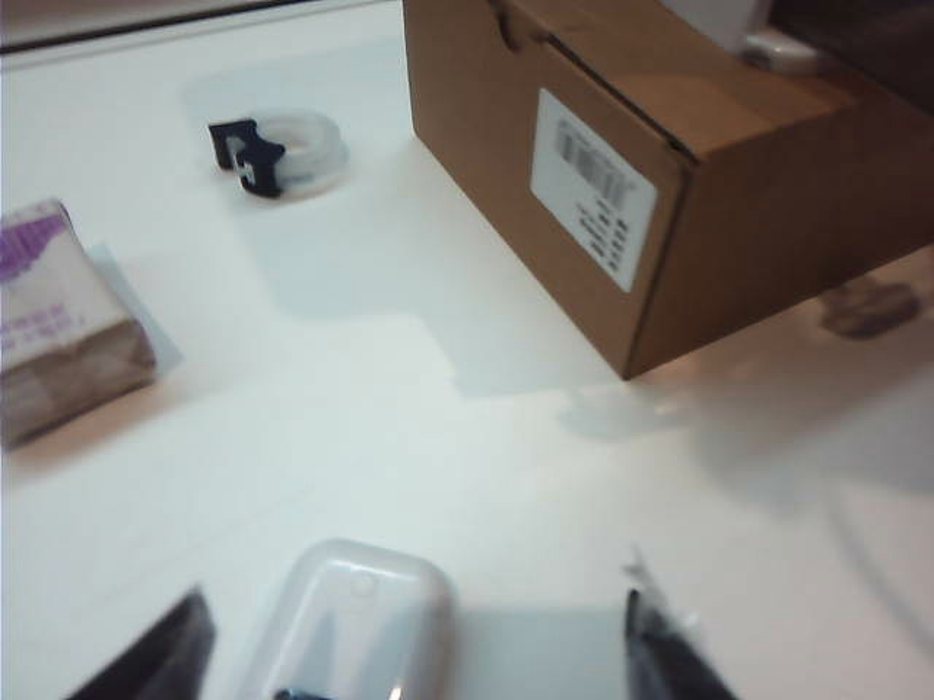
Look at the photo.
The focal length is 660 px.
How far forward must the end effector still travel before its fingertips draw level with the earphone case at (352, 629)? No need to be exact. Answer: Looks like 41 millimetres.
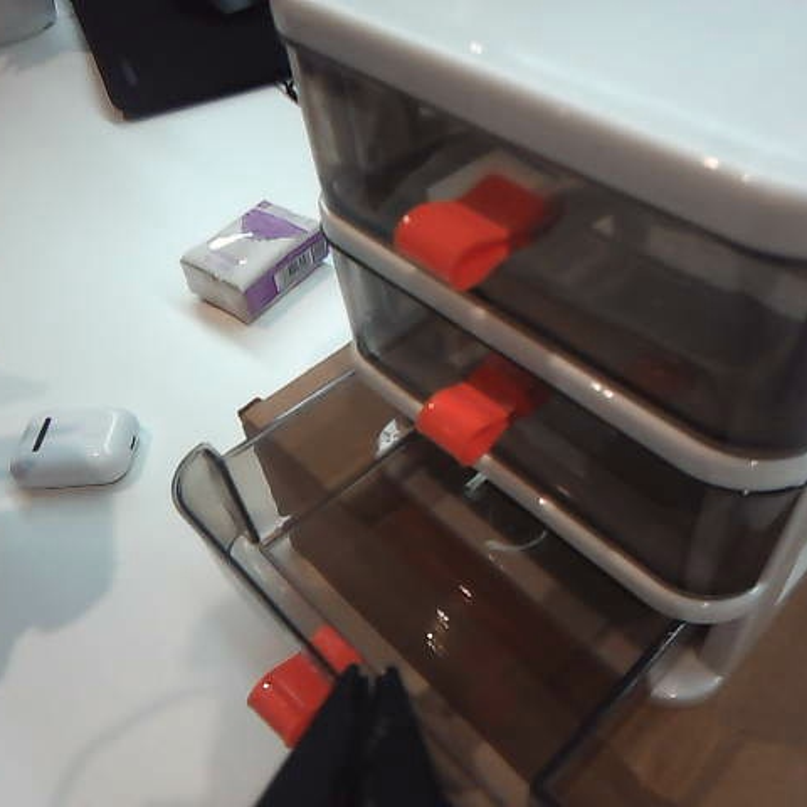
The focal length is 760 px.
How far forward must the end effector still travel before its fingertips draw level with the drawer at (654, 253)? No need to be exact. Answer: Looks like 50 millimetres.
